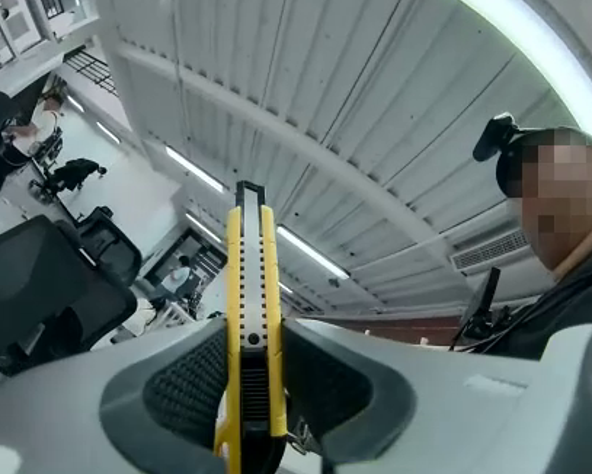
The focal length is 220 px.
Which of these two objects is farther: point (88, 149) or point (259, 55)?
point (88, 149)

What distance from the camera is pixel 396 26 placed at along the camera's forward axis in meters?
0.97

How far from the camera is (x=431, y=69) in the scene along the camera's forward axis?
1.09 metres

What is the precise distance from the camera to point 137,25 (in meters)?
1.52

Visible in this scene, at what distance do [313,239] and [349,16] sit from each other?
2985 millimetres

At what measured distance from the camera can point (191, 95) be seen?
7.433ft

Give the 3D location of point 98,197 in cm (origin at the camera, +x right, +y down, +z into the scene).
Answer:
(-458.8, -83.7, 379.7)

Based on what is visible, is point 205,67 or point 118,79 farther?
point 118,79

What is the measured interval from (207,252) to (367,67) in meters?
5.37

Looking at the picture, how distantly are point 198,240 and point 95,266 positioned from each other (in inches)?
205.17

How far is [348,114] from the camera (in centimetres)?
166.2

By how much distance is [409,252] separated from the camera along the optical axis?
8.699ft

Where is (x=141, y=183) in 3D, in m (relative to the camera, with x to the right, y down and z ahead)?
(-3.612, -1.206, 4.259)

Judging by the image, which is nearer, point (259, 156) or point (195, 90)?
point (195, 90)

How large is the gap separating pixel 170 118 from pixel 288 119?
228.4cm

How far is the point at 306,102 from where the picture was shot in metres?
1.74

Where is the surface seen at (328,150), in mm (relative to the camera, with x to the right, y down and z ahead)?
(331, -836, 2057)

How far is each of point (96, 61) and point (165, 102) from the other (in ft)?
16.15

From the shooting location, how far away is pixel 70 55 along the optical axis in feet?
10.34

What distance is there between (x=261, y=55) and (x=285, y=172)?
1.39 meters

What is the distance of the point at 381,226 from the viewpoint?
8.386 ft

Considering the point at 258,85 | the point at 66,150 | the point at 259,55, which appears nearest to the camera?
the point at 259,55

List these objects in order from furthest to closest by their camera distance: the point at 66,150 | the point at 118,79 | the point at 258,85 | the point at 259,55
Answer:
1. the point at 66,150
2. the point at 118,79
3. the point at 258,85
4. the point at 259,55
